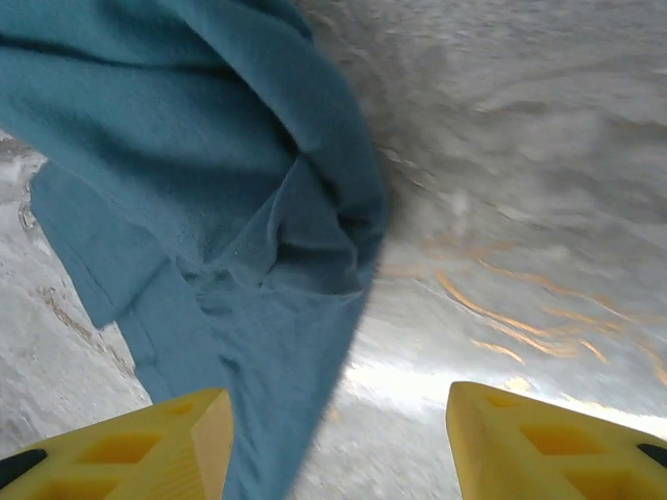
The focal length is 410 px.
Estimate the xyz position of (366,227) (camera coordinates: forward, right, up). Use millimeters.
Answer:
(157, 12, 9)

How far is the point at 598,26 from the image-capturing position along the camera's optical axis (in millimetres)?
119

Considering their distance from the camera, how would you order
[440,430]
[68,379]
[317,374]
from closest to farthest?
1. [440,430]
2. [317,374]
3. [68,379]

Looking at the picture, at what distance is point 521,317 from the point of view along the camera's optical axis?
142 millimetres

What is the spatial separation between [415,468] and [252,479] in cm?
9.9

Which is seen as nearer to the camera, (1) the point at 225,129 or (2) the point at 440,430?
(1) the point at 225,129

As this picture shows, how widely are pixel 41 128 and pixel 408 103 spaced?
0.415 feet

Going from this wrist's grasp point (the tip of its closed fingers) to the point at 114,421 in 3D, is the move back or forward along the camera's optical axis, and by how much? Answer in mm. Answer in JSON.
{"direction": "back", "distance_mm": 19}

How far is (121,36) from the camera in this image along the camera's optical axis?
0.412ft

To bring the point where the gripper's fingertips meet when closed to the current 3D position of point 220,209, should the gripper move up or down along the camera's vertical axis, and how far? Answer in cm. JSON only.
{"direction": "up", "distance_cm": 4.8}

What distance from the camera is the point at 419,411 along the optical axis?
16.8cm

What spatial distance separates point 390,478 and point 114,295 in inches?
7.61

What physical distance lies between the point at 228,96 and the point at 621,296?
14.0 cm

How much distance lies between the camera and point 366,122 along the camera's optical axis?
6.25 inches

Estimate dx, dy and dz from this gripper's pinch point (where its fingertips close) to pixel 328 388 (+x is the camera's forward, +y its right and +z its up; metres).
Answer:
(0.094, -0.004, -0.028)

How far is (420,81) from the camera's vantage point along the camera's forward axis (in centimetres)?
14.6

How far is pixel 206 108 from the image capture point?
5.09 inches

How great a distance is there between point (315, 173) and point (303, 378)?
103 mm

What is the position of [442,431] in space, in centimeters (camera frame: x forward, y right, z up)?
(16.4, 4.4, -7.4)

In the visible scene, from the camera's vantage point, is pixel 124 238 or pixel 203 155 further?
pixel 124 238

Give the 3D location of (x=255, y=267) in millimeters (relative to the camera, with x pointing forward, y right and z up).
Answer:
(128, -25, -5)

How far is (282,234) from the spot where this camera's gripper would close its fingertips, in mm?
56

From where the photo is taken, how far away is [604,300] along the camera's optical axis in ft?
0.424

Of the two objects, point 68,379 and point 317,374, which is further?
point 68,379

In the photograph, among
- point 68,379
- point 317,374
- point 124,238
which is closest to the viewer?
point 317,374

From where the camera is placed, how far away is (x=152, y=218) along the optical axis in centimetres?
13.1

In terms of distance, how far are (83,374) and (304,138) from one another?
274 millimetres
